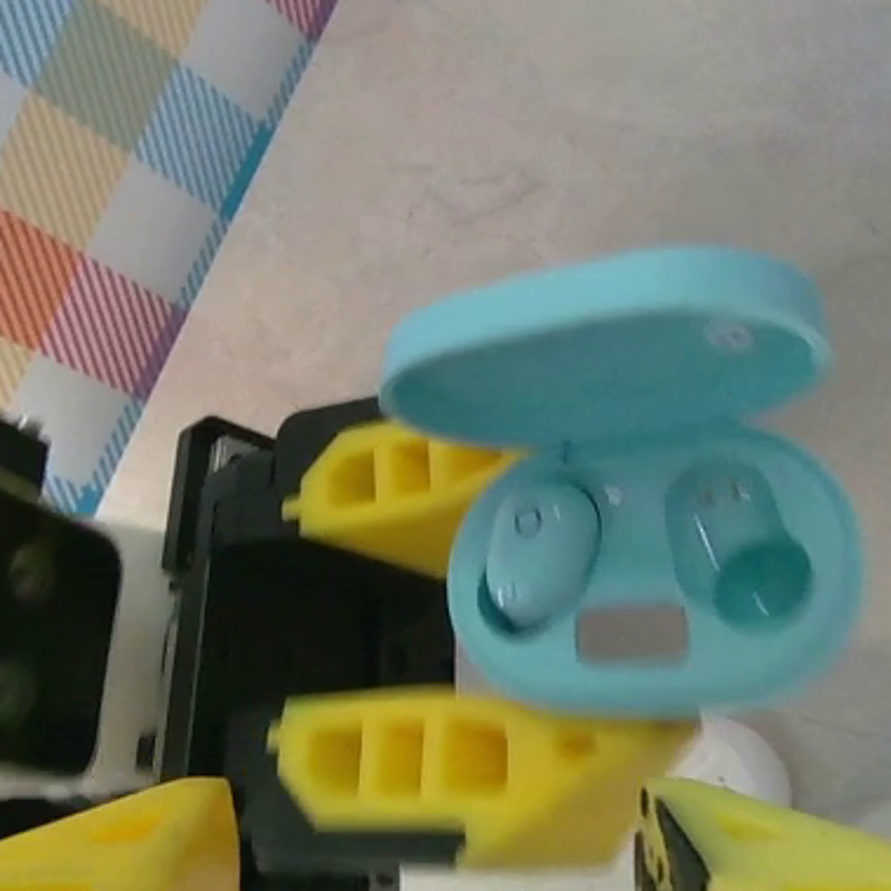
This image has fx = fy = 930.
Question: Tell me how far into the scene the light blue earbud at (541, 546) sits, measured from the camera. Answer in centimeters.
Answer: 13.3

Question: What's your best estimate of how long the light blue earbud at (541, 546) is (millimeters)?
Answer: 21

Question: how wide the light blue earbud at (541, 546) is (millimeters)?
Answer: 15

